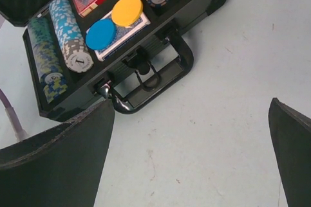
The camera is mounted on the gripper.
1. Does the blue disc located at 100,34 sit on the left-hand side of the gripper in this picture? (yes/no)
yes
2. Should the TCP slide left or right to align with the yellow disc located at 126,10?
left
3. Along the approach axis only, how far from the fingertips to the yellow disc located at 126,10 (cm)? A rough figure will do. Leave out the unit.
24
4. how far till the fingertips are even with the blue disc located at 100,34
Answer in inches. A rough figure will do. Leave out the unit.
9
